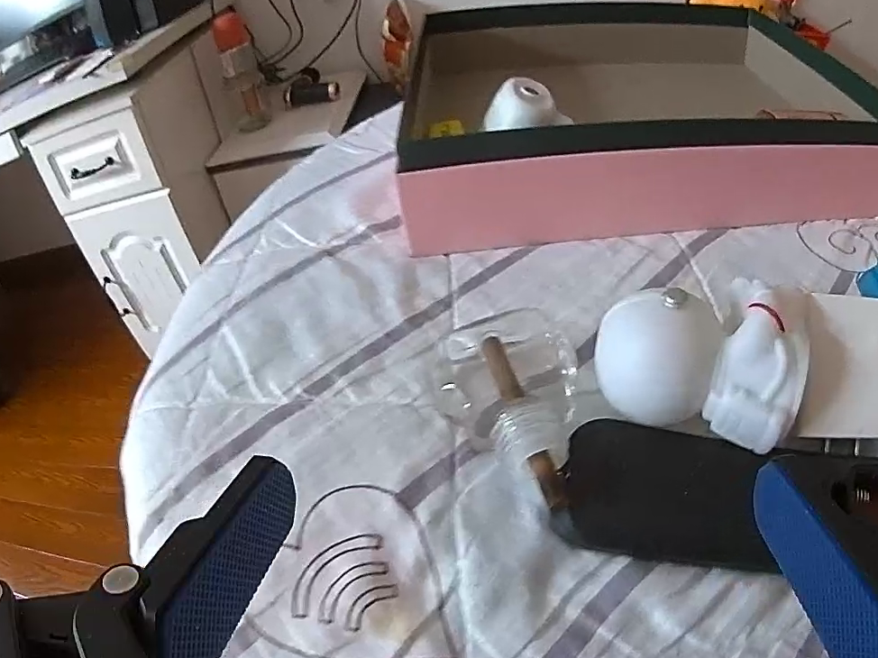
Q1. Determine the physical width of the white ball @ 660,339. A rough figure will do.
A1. 4 centimeters

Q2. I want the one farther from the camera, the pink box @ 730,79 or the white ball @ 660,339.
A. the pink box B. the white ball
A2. A.

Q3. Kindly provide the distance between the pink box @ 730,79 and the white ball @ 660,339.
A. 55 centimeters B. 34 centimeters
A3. B.

